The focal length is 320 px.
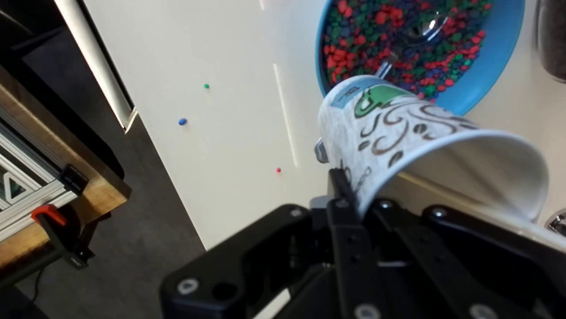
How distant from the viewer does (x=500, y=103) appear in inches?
15.27

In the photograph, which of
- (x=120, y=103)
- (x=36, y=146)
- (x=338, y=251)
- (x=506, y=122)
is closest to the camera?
(x=338, y=251)

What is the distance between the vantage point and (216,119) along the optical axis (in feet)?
1.088

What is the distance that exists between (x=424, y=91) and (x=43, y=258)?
1.916 feet

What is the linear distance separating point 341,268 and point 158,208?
1.449 metres

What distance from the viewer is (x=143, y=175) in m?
1.313

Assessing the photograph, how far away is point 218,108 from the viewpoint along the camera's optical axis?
32.6 centimetres

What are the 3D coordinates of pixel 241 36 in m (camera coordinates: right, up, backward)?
(-0.040, 0.112, -0.295)

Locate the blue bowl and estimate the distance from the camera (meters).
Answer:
[491, 79], 0.290 meters

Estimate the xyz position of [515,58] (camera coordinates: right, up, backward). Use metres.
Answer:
(0.255, 0.113, -0.360)

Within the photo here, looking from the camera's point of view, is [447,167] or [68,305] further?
[68,305]

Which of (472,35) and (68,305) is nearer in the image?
(472,35)

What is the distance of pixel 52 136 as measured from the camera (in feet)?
1.463

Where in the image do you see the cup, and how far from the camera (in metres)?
[376,115], 0.151 metres

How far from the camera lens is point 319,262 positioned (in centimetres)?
12.7

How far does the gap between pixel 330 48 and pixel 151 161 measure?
117.3 cm

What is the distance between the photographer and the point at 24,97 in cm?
43.0

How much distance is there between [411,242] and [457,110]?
0.253m

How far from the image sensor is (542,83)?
1.265 ft
